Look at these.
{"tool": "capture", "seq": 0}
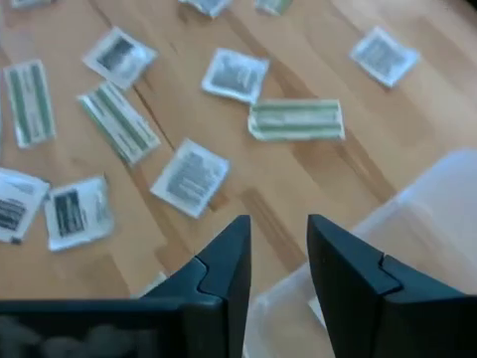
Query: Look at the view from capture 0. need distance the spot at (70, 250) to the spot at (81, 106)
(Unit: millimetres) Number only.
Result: 133
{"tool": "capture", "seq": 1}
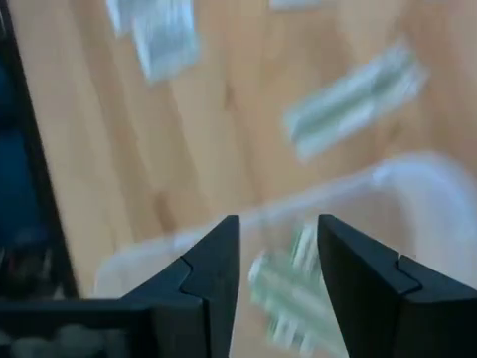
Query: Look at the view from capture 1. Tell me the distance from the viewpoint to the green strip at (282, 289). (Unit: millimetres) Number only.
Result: 223
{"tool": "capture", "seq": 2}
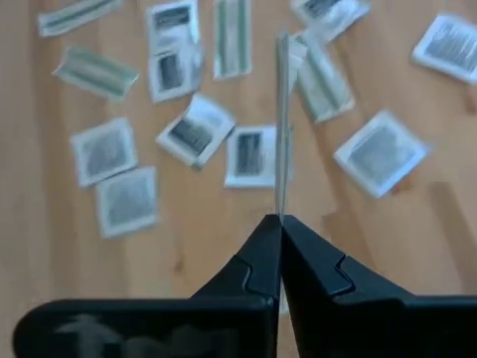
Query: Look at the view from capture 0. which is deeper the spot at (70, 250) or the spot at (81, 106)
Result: spot at (81, 106)
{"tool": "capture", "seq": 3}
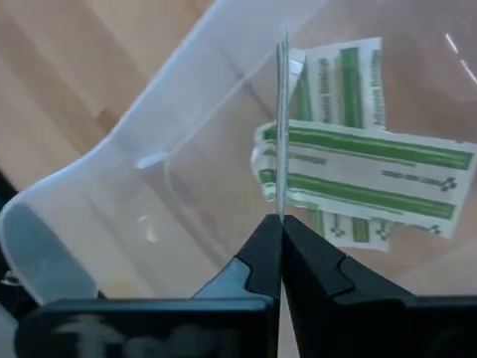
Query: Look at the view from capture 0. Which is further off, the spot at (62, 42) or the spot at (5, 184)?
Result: spot at (62, 42)
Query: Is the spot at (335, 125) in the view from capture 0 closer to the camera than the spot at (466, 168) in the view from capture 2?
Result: no
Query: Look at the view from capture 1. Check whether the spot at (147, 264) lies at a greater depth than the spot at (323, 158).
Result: yes
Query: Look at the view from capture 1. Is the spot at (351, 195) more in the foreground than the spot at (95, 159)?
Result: yes
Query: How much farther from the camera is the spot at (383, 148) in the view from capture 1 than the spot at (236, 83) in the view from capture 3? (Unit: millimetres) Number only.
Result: 59
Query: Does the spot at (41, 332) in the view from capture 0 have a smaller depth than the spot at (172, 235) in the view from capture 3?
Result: yes
